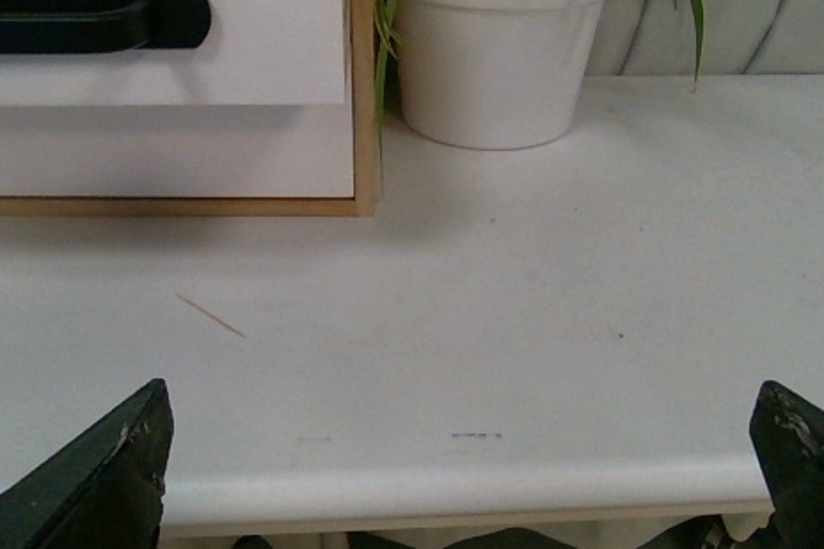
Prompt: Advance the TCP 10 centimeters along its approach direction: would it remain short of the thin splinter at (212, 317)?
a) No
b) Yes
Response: b)

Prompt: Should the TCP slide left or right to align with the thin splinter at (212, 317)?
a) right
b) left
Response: b)

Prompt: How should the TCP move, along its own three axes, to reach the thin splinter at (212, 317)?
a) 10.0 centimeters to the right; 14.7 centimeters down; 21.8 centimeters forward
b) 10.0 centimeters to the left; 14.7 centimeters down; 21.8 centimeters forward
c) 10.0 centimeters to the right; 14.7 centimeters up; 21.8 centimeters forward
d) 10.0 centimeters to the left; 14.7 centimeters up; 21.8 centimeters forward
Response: b)

